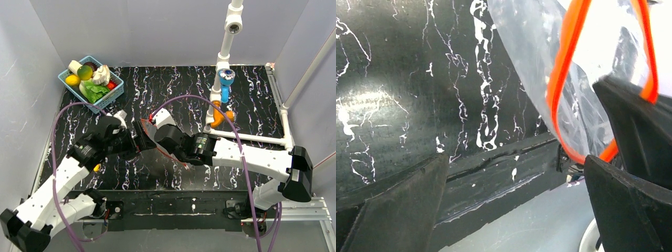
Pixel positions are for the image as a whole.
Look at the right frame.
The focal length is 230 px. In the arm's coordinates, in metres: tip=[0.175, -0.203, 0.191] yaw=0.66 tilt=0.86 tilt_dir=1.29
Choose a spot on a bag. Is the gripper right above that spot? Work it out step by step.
Bag: at (536, 49)
Going straight down, the gripper lands at: (410, 100)
Gap right in the picture ≈ 0.196 m
Gap up in the picture ≈ 0.048 m
Picture right, in the arm's axes = (cos(yaw), sin(yaw)) = (cos(0.66), sin(0.66)) = (0.790, 0.613)
Picture up, in the arm's axes = (-sin(yaw), cos(yaw)) = (-0.613, 0.790)
Move = gap right × picture right + gap up × picture up = 0.196 × (0.790, 0.613) + 0.048 × (-0.613, 0.790) = (0.125, 0.158) m
Goal = tip + move = (0.175, -0.203) + (0.125, 0.158) = (0.300, -0.045) m
Length of the move = √(0.125² + 0.158²) = 0.201 m
Lined up (within 0.02 m)? 0.201 ≥ 0.02, so no
